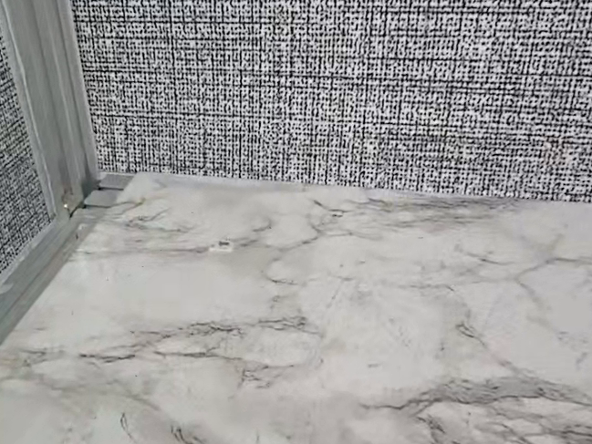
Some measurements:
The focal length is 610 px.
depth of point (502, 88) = 44 cm
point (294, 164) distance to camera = 48 cm
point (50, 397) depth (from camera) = 27 cm
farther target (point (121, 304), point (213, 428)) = point (121, 304)
